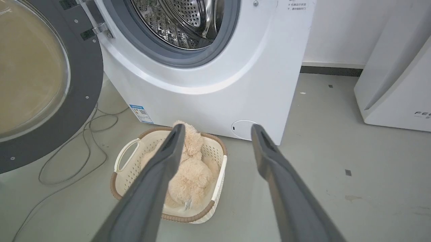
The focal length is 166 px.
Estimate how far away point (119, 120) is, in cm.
85.7
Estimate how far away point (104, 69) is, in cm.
57.0
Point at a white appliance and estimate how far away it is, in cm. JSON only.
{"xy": [393, 67], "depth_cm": 47.0}
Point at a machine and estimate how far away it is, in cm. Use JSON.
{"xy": [208, 83], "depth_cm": 48.6}
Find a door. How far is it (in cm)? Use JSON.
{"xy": [91, 67], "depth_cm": 45.3}
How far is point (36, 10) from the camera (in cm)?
33.0
